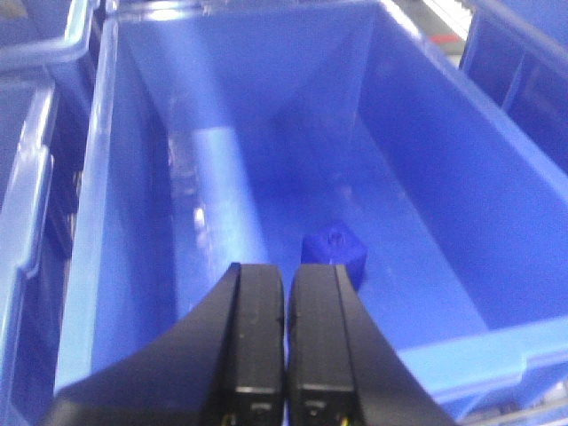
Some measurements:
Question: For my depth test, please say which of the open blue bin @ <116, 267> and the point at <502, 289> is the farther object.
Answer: The point at <502, 289>

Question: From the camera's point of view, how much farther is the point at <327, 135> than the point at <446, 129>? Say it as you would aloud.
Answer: Nineteen centimetres

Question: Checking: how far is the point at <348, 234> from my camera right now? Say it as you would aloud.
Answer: Forty centimetres

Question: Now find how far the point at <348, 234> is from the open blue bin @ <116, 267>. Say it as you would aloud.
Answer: Twenty centimetres

